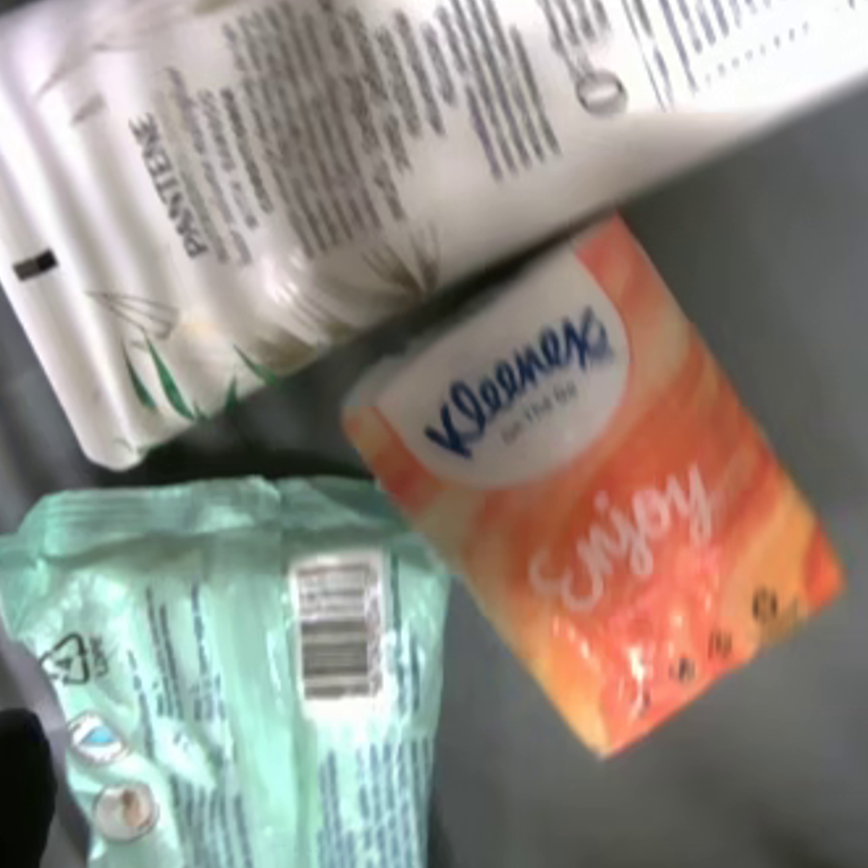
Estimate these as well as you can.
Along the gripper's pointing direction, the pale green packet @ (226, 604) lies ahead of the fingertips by 4.9 centimetres.
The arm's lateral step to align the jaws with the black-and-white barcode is 2.5 centimetres left.
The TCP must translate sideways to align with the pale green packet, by 4.4 centimetres left.
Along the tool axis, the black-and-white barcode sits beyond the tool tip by 5.2 centimetres.
